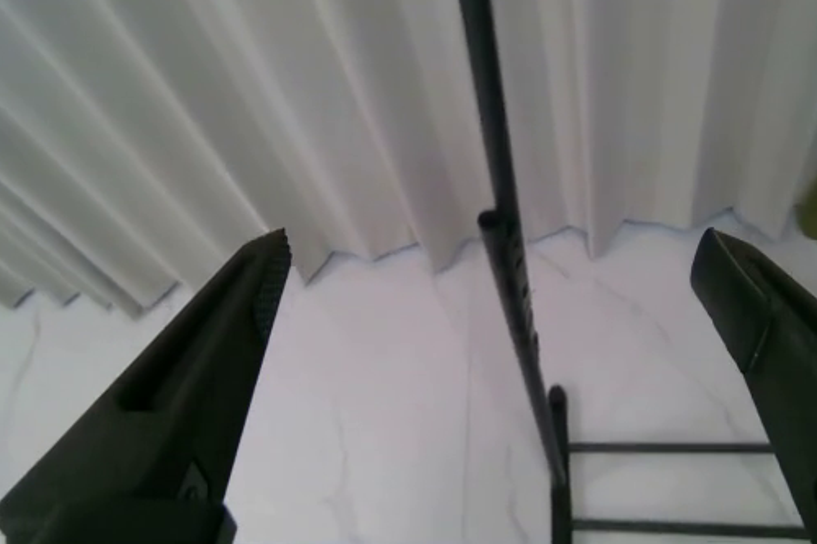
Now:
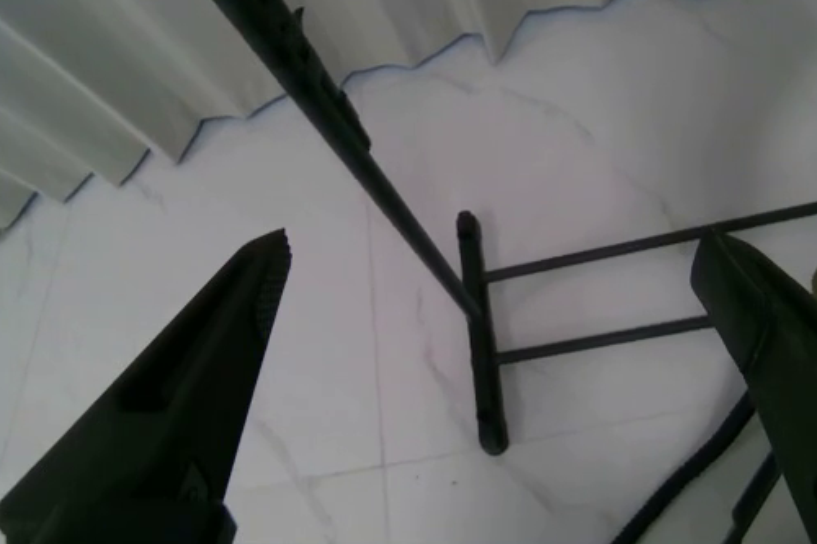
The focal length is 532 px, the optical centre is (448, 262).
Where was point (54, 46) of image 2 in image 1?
[252, 188]
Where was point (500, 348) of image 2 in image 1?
[576, 516]
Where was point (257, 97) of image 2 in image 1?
[386, 243]
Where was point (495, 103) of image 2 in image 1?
[589, 293]
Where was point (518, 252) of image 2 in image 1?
[599, 431]
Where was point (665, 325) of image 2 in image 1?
[725, 527]
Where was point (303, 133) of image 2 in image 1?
[419, 281]
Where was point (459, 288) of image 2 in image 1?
[562, 463]
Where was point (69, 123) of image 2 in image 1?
[233, 238]
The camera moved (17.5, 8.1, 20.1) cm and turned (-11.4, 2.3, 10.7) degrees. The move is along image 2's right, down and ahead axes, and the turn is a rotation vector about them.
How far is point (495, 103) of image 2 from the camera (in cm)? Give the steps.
Match in image 1: (589, 293)
Lens distortion: small
Corrected for the turn = (589, 293) rotated by (11.4, -2.3, -10.7) degrees = (561, 162)
Disparity in x = 561 − 495 = 66 px
Pixels from centre = 561 − 448 = 113 px
Depth = (focal length × move right − pixels from centre × move ahead) / disparity = (532 × 17.5 − 113 × 20.1) / 66 = (9310 − 2271.3) / 66 = 7038.7 / 66 = 106.6 cm
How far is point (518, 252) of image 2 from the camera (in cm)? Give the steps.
Match in image 1: (599, 431)
Lens distortion: small
Corrected for the turn = (599, 431) rotated by (11.4, -2.3, -10.7) degrees = (589, 292)
Disparity in x = 589 − 518 = 71 px
Pixels from centre = 589 − 448 = 141 px
Depth = (focal length × move right − pixels from centre × move ahead) / disparity = (532 × 17.5 − 141 × 20.1) / 71 = (9310 − 2834.1) / 71 = 6475.9 / 71 = 91.2 cm
